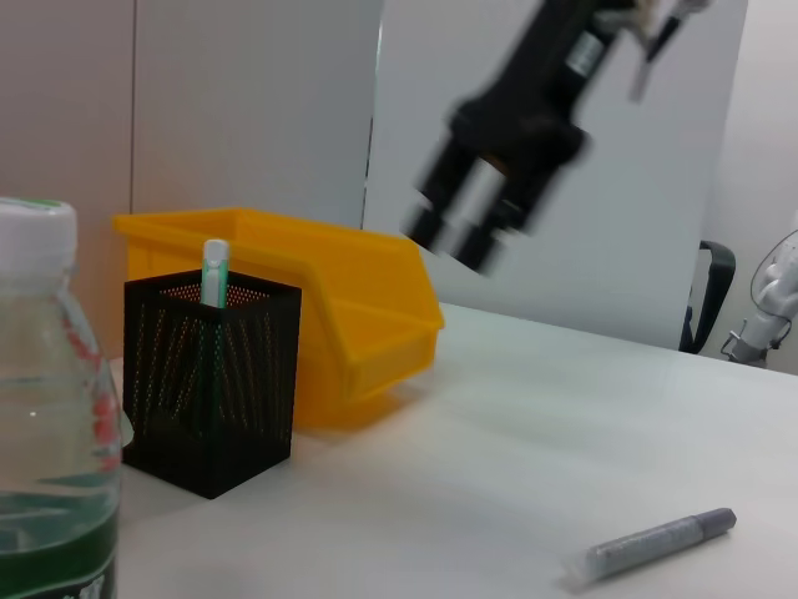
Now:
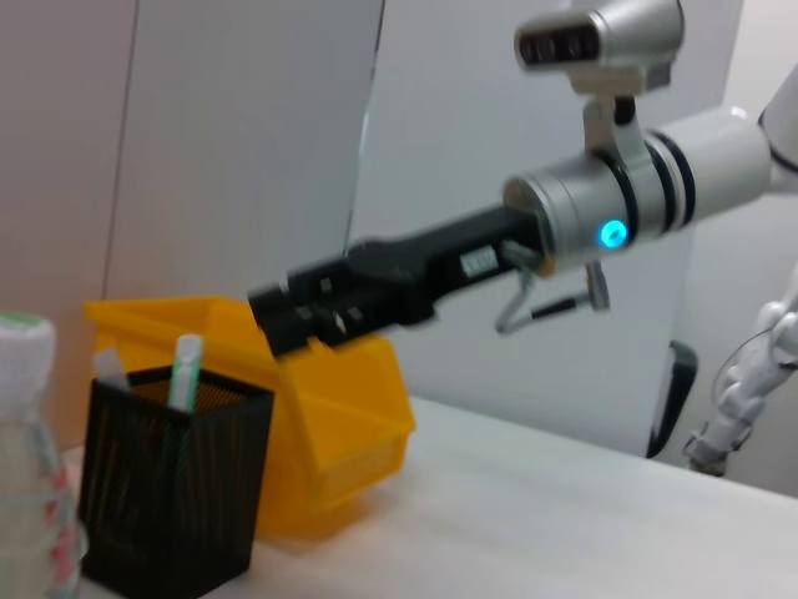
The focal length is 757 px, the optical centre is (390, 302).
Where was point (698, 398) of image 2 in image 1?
[736, 298]
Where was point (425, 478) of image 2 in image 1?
[456, 375]
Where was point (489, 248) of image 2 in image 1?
moved
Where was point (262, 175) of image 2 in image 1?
[279, 82]
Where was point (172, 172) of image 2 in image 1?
[188, 82]
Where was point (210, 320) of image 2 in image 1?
[235, 229]
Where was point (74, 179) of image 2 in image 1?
[91, 91]
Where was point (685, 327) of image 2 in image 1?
[722, 227]
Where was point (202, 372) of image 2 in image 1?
[230, 273]
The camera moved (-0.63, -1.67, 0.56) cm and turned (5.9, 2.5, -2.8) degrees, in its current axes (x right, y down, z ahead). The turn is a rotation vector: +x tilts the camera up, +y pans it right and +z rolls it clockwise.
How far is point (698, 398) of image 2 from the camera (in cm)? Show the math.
Match in image 1: (736, 298)
Lens distortion: small
Corrected for the turn = (736, 298) rotated by (-5.9, -2.5, 2.8) degrees = (697, 391)
Parallax in y = 391 - 398 = -7 px, too small to triangulate
Depth by eye ≈ 243.7 cm
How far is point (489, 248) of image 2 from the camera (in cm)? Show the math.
Match in image 1: it moved, so can't triangulate
Depth by eye ≈ 39.5 cm
